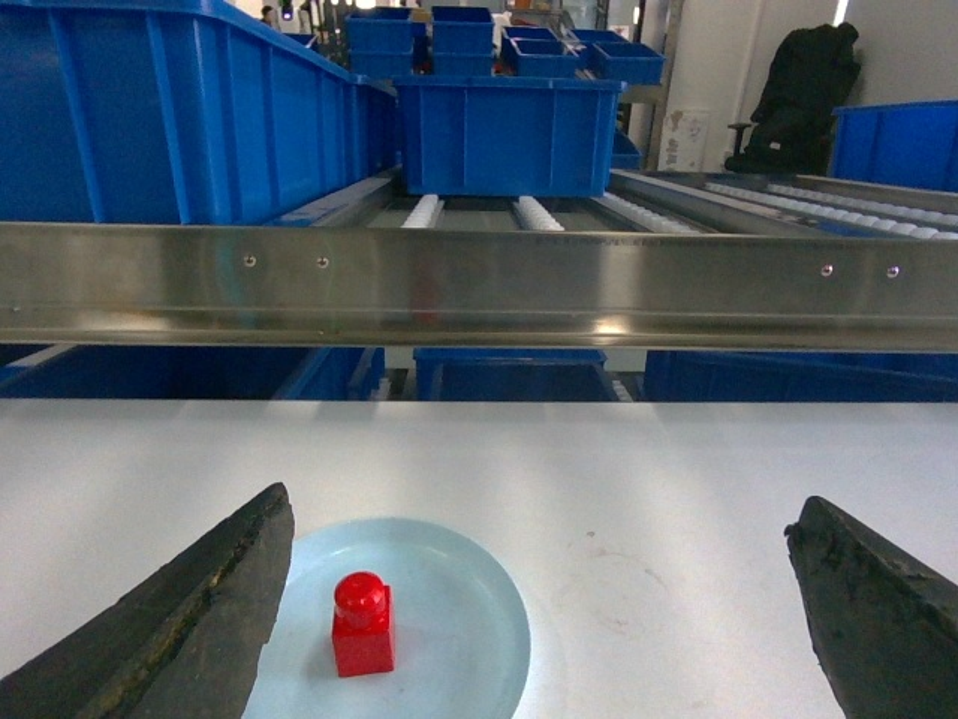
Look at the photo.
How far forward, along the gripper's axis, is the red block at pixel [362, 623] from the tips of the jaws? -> 12.6 cm more.
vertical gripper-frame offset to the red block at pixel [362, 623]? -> Move 20.0 cm down.
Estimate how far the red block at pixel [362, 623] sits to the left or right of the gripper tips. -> 7.8 cm to the left, approximately.
